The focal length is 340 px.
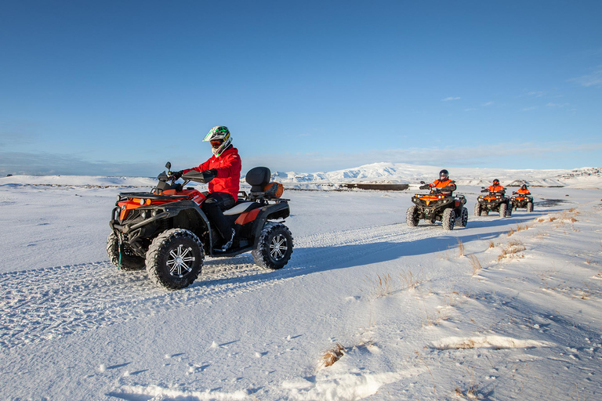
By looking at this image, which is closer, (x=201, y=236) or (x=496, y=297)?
(x=496, y=297)

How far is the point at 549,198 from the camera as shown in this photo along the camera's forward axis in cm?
3794

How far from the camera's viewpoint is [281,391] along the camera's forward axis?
2.10 metres

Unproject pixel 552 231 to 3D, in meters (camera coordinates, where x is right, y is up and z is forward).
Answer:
(6.61, -0.81, 9.02)

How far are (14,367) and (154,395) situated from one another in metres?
1.13

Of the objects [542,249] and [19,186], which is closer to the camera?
[542,249]

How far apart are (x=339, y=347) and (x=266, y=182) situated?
3.89 m

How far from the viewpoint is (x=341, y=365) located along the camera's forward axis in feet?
7.47

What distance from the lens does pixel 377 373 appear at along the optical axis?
7.01 ft

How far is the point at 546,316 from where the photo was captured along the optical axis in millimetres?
2922

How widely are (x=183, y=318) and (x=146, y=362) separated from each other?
85 centimetres

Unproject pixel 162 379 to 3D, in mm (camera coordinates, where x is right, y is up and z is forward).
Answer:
(-918, -1188, 2273)

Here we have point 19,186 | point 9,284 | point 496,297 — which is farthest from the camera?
point 19,186

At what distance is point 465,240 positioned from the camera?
8.70 m

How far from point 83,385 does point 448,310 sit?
9.60 feet

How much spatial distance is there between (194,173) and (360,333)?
304 centimetres

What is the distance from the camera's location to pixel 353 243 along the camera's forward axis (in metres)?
7.96

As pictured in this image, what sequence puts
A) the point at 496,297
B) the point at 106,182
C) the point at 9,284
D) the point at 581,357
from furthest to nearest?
the point at 106,182 → the point at 9,284 → the point at 496,297 → the point at 581,357

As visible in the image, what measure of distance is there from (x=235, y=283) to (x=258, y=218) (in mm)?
1253

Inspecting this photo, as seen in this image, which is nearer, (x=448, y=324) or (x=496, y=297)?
(x=448, y=324)

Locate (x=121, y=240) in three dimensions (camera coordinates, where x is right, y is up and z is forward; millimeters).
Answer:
(-2332, -513, 4441)

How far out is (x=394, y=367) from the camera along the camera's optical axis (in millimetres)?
2205

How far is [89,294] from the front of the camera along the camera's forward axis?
3992 millimetres
